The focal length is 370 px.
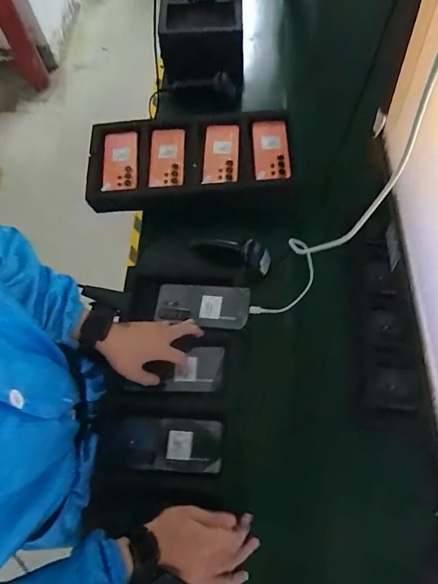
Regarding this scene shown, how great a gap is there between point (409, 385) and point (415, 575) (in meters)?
0.311

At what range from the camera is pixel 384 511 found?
1.802 ft

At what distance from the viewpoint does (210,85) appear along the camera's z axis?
3.352ft

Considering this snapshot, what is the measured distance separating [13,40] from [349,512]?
232.7 centimetres

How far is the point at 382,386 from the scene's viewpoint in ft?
2.421

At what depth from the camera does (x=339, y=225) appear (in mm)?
814

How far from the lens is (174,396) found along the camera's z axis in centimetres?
61.6

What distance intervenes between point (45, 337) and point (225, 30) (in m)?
0.971

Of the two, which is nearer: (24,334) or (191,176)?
(24,334)

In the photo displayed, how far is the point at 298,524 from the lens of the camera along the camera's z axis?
576 mm

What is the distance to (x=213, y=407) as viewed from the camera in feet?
2.016

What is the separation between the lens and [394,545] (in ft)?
1.739

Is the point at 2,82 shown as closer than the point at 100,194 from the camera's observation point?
No

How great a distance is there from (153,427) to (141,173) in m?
0.547

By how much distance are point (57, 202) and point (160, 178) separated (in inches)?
54.85

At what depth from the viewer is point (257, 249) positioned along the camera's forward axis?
779 millimetres

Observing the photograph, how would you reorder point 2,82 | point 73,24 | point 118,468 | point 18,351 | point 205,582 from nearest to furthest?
point 18,351 → point 205,582 → point 118,468 → point 2,82 → point 73,24

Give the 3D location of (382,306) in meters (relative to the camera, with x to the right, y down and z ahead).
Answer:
(0.345, 0.031, 0.777)

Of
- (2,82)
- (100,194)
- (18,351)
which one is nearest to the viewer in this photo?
(18,351)

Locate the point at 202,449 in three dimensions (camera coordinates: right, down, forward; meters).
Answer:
(-0.026, 0.252, 0.591)

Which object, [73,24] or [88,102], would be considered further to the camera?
[73,24]

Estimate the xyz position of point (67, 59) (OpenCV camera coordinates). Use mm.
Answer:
(-857, -1313, 2086)

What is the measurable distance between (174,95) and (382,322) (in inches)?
32.62
